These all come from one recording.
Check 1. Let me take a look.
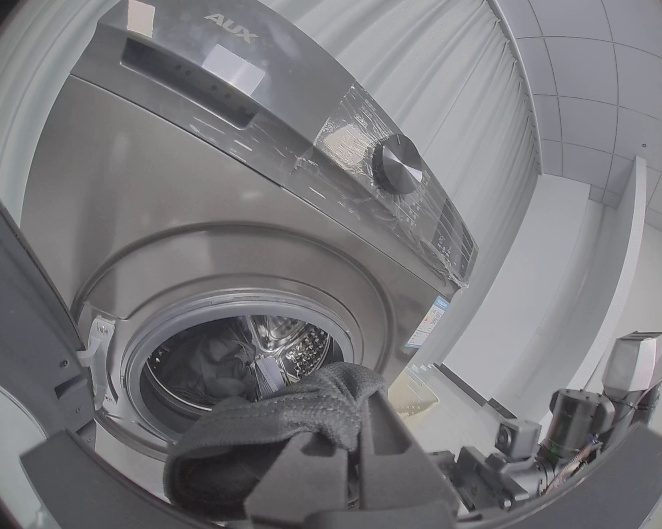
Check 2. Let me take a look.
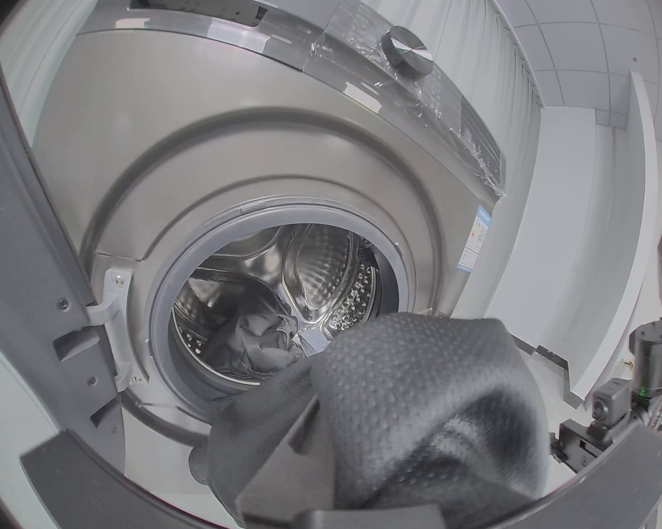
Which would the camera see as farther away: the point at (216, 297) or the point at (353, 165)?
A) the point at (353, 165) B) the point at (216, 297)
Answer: B
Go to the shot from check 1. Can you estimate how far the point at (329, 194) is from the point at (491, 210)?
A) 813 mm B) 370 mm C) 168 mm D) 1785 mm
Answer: D
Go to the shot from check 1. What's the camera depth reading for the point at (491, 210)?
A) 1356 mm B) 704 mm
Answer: A
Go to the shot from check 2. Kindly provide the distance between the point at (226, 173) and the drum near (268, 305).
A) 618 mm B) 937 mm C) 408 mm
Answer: C
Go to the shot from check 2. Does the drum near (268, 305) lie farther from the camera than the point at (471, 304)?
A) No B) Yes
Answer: A
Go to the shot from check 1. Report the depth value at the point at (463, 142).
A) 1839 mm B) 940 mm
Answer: B
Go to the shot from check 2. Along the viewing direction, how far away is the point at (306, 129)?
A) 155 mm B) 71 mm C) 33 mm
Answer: A
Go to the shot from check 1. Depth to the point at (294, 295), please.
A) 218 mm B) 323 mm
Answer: A
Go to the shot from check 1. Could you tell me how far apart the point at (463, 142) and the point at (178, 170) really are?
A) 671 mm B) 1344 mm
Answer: B
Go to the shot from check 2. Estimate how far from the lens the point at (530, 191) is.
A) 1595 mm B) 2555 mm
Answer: A
